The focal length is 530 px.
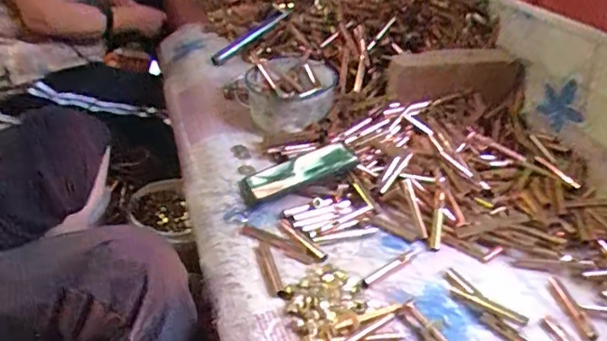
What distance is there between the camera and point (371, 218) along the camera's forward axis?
68.9 cm

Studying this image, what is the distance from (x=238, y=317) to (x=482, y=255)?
31.2 cm

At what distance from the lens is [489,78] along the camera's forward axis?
95.5cm

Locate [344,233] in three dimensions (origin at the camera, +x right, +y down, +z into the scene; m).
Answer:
(0.052, 0.080, 0.667)

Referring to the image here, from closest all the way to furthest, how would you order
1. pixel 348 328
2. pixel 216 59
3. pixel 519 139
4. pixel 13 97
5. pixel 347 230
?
pixel 348 328
pixel 347 230
pixel 519 139
pixel 216 59
pixel 13 97

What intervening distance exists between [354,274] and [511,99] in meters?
0.577

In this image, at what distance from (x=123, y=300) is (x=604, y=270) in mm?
543

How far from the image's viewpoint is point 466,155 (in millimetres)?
803

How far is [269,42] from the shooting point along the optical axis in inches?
44.46

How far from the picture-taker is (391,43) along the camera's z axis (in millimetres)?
979

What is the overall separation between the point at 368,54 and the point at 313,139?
0.791 feet

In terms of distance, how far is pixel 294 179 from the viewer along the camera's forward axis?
730 millimetres

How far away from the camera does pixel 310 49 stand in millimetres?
992

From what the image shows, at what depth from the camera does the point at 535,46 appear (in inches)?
36.91

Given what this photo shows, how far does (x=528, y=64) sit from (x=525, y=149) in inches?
7.02

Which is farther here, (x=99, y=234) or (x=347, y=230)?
(x=347, y=230)

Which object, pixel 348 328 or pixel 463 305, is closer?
pixel 348 328

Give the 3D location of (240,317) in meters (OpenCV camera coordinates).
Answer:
(-0.065, 0.154, 0.549)

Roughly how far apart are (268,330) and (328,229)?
174 mm

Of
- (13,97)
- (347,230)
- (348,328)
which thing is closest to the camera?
(348,328)

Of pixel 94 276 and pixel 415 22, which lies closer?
pixel 94 276

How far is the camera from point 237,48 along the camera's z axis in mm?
1096

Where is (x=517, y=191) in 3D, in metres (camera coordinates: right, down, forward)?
(0.299, 0.030, 0.737)
